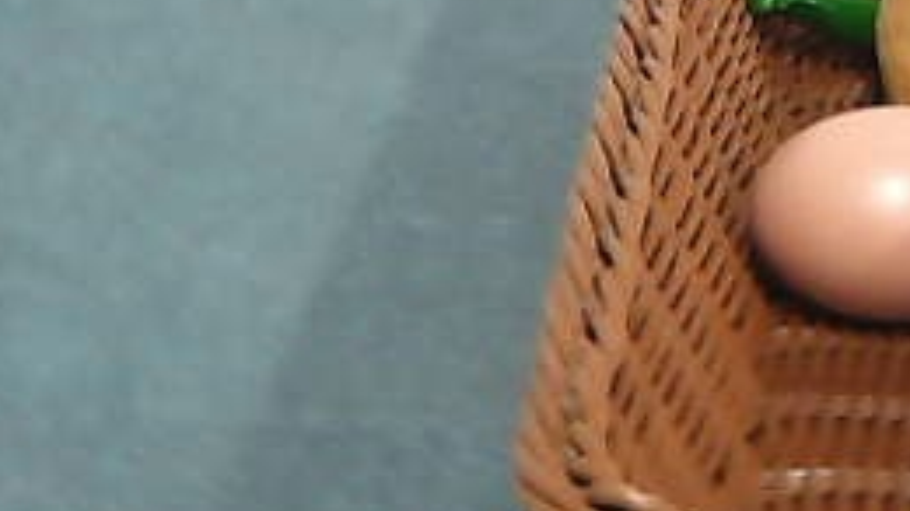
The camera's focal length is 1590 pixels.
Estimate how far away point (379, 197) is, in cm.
37.8
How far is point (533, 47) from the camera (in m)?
0.45
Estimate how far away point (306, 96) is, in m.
0.42
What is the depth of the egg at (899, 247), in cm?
31.5
